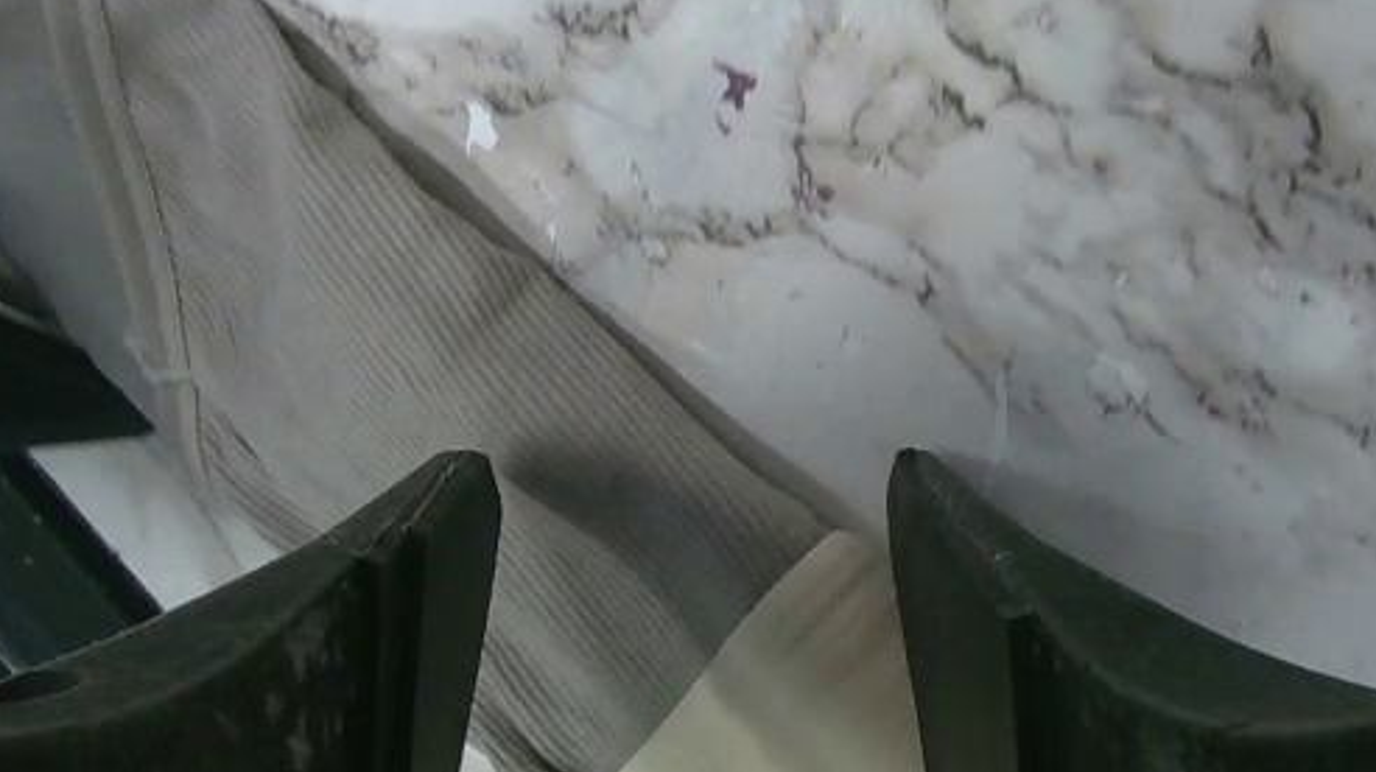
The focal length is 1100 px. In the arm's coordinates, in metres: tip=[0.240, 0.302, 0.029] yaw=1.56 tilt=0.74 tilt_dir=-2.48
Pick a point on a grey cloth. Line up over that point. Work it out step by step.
Grey cloth: pixel (127, 163)
Going straight down, the gripper lands at: (730, 448)
Gap right in the image ≈ -0.110 m
Gap up in the image ≈ 0.037 m
Image right, in the arm's axes = (cos(yaw), sin(yaw)) = (cos(1.56), sin(1.56)) = (0.011, 1.000)
Image up, in the arm's axes = (-sin(yaw), cos(yaw)) = (-1.000, 0.011)
Move = gap right * image right + gap up * image up = -0.110 * (0.011, 1.000) + 0.037 * (-1.000, 0.011) = (-0.038, -0.110) m
Target = tip + move = (0.240, 0.302) + (-0.038, -0.110) = (0.202, 0.192) m
Distance to move = sqrt((-0.038)^2 + (-0.110)^2) = 0.116 m
Lined up before moving (within 0.02 m)? 0.116 >= 0.02, so no
